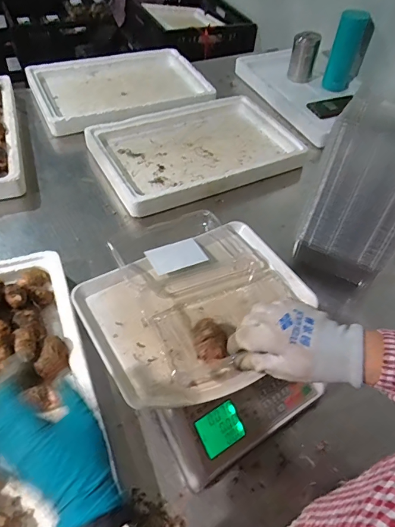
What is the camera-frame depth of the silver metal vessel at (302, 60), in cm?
124.3
